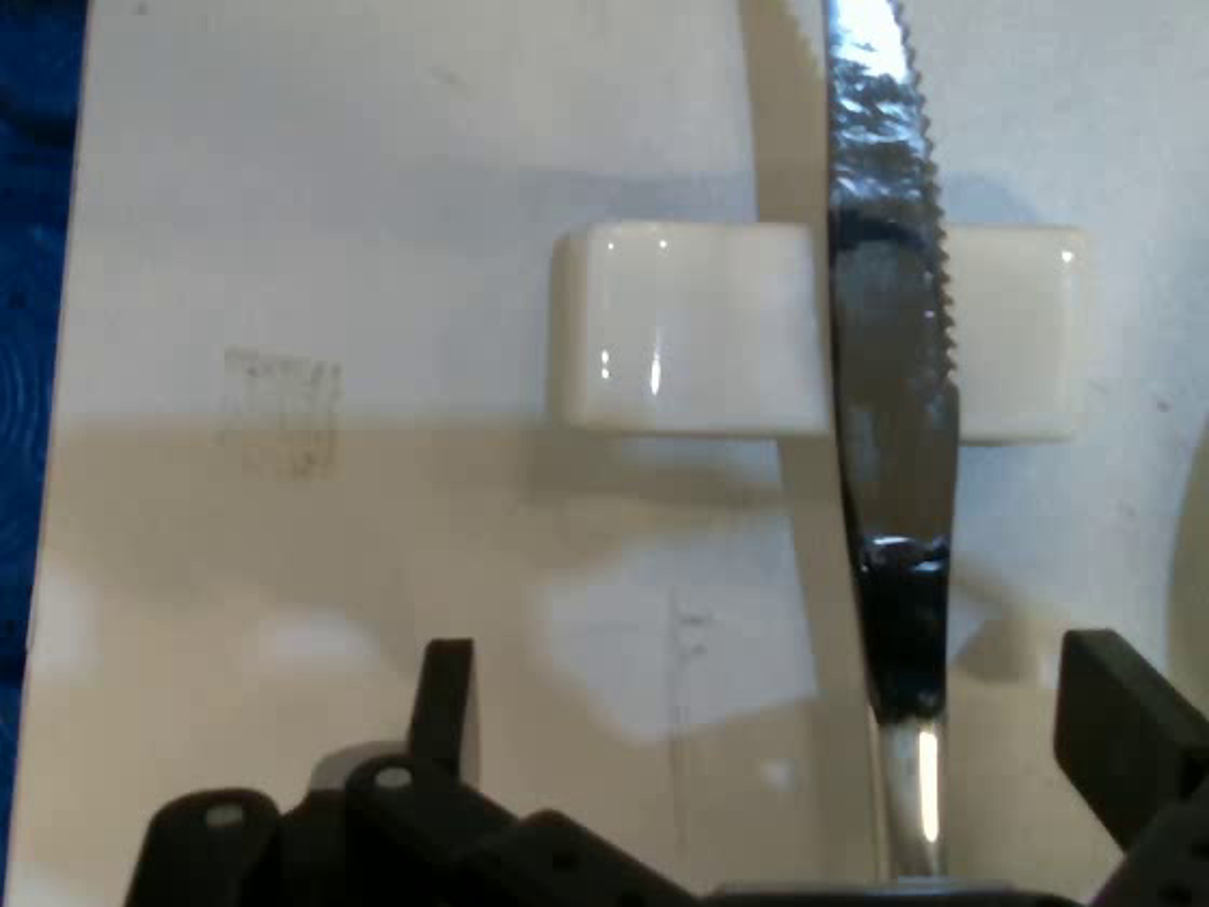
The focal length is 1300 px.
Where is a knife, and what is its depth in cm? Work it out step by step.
Pixel: (888, 363)
Edges: (833, 405), (958, 395)
Apparent span = sqrt((958 - 833)^2 + (405 - 395)^2) = 125 px
Actual span ≈ 1.8 cm
Distance = focal length * actual span / apparent span = 1300 * 1.8 / 125 = 18.7 cm
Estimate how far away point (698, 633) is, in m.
0.21
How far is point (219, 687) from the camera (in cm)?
21.9
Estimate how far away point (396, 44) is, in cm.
21.2
